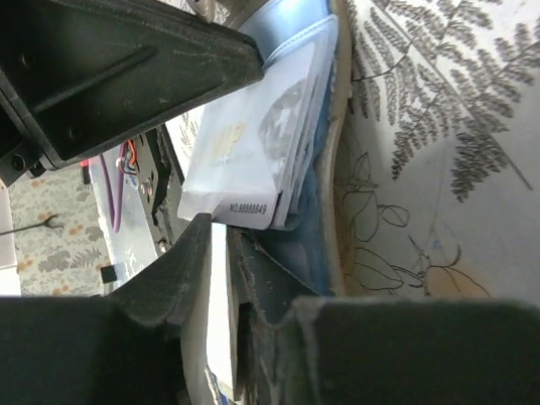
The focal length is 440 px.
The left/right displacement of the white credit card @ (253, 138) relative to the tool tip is 11 millimeters right.
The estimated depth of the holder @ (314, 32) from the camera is 124 millimeters.
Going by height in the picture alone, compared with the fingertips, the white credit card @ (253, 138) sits higher.
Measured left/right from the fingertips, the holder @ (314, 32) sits 28 millimeters right.
